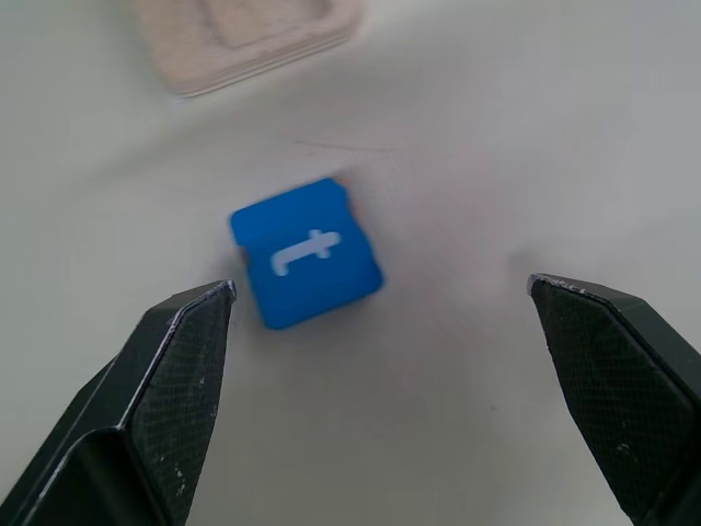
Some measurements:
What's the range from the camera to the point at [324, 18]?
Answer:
about 12.2 cm
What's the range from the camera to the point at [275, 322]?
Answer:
about 10.1 cm
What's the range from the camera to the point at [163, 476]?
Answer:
about 6.3 cm
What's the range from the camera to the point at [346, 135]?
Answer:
about 11.8 cm
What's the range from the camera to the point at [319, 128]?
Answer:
about 11.8 cm
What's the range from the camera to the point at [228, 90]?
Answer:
about 11.8 cm
